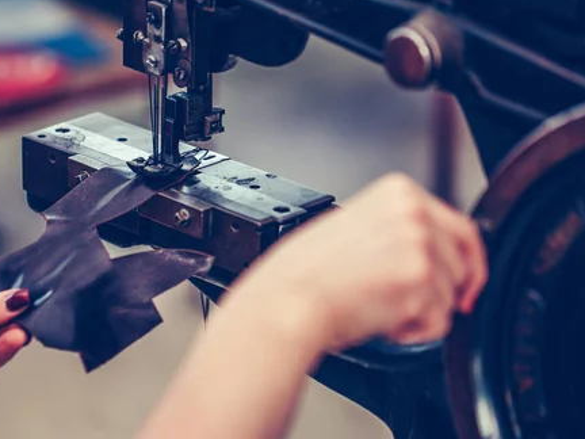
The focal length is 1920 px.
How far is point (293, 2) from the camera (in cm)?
131.9
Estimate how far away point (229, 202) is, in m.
1.400
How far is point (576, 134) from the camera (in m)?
1.133
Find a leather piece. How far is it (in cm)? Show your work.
Pixel: (90, 274)
Edges: (16, 323), (184, 174)
Size in pixels = √((184 - 16)² + (323 - 174)²) = 225 px
Real size ≈ 16.0 cm
Distance from the camera = focal length × real size / size in pixels = 1920 × 16.0 / 225 = 136.5 cm
